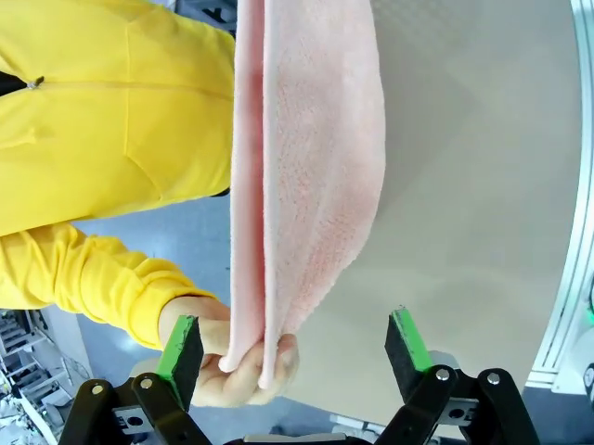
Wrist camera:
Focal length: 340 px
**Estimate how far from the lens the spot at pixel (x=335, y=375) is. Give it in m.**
0.656 m.

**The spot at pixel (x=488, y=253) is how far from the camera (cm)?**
48.9 cm.

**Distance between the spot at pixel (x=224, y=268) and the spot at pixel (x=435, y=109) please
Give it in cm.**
157.2 cm.

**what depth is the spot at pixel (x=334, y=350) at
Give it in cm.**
64.6 cm.

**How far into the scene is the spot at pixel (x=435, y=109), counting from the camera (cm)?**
48.3 cm.

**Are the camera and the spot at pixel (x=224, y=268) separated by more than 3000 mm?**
No.

